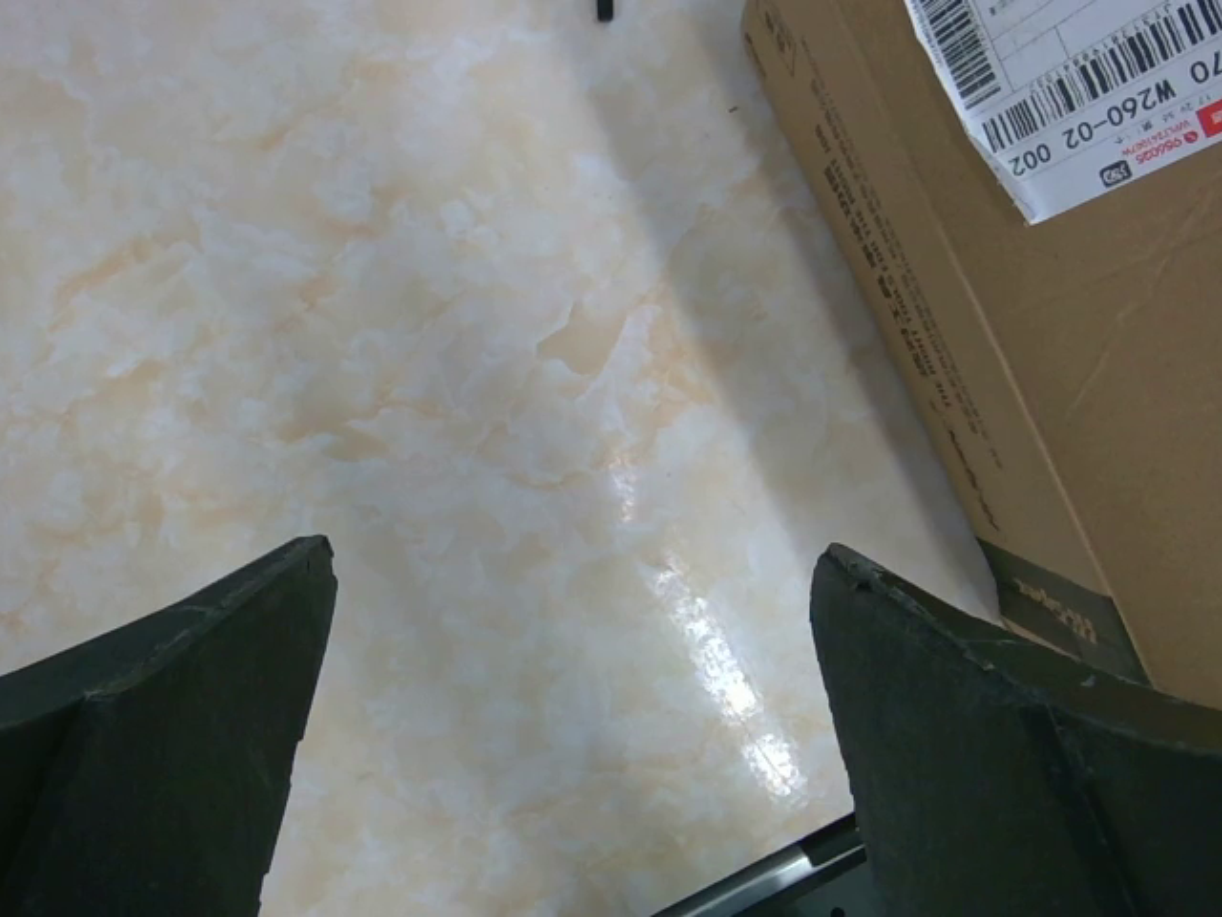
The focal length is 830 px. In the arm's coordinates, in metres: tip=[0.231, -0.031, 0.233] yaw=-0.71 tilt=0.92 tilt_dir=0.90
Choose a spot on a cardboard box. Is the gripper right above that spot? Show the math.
Cardboard box: at (1125, 339)
Where the gripper would land: (589, 526)
Offset right in the image ≈ 0.144 m
Offset up in the image ≈ 0.054 m
Image right, in the arm's axes = (cos(yaw), sin(yaw)) = (cos(-0.71), sin(-0.71)) = (0.758, -0.652)
Image up, in the arm's axes = (-sin(yaw), cos(yaw)) = (0.652, 0.758)
Move = offset right × image right + offset up × image up = 0.144 × (0.758, -0.652) + 0.054 × (0.652, 0.758) = (0.144, -0.053) m
Target = tip + move = (0.231, -0.031) + (0.144, -0.053) = (0.375, -0.084) m
Length of the move = √(0.144² + (-0.053)²) = 0.153 m
Lined up (within 0.02 m)? 0.153 ≥ 0.02, so no
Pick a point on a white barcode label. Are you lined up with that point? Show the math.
White barcode label: at (1098, 86)
Where the gripper would land: (589, 526)
Offset right in the image ≈ 0.128 m
Offset up in the image ≈ 0.113 m
Image right, in the arm's axes = (cos(yaw), sin(yaw)) = (cos(-0.71), sin(-0.71)) = (0.758, -0.652)
Image up, in the arm's axes = (-sin(yaw), cos(yaw)) = (0.652, 0.758)
Move = offset right × image right + offset up × image up = 0.128 × (0.758, -0.652) + 0.113 × (0.652, 0.758) = (0.171, 0.002) m
Target = tip + move = (0.231, -0.031) + (0.171, 0.002) = (0.402, -0.029) m
Length of the move = √(0.171² + 0.002²) = 0.171 m
Lined up (within 0.02 m)? 0.171 ≥ 0.02, so no
